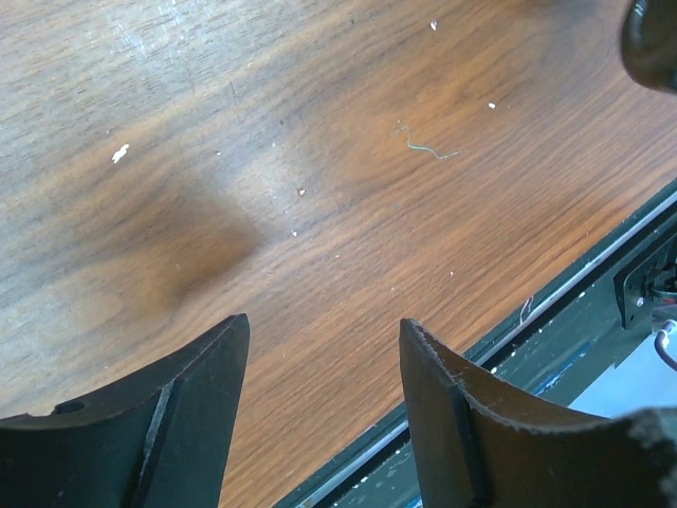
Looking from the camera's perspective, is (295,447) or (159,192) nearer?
(159,192)

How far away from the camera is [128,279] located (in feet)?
0.61

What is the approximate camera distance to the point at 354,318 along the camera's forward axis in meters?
0.26

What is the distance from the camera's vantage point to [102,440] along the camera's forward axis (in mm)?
57

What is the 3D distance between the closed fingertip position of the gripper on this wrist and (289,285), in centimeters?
8.2

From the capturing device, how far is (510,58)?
25.7cm

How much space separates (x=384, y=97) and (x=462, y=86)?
0.06 m

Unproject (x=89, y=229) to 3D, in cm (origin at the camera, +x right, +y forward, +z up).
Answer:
(-10.9, 17.3, 1.2)

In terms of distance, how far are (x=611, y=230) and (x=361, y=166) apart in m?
0.27

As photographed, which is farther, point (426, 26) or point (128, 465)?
point (426, 26)

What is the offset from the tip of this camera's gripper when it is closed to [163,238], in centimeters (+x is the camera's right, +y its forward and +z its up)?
(-7.5, 4.0, 3.3)

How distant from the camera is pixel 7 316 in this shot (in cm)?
16.8

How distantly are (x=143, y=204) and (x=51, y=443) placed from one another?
0.15 metres

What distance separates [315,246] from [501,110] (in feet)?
0.50

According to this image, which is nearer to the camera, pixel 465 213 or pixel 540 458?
pixel 540 458

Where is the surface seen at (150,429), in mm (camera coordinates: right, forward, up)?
(-34, 72, -30)

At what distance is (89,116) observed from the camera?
0.534ft

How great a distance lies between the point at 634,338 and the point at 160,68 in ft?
1.62

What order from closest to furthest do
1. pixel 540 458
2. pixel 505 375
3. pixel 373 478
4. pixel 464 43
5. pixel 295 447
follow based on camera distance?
pixel 540 458 < pixel 464 43 < pixel 295 447 < pixel 373 478 < pixel 505 375

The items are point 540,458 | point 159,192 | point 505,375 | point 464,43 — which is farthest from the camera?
point 505,375

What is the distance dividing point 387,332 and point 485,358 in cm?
11.2

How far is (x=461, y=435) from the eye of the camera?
2.96 inches

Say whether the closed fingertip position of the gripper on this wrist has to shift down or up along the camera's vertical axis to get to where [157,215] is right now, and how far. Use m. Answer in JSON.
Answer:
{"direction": "up", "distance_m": 0.043}

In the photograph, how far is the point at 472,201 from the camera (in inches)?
10.83

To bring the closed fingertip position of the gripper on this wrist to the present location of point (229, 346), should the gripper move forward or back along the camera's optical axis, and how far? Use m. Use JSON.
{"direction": "back", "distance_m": 0.026}

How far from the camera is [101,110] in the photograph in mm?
164

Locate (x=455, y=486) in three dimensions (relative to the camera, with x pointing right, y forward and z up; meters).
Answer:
(0.021, 0.079, -0.044)
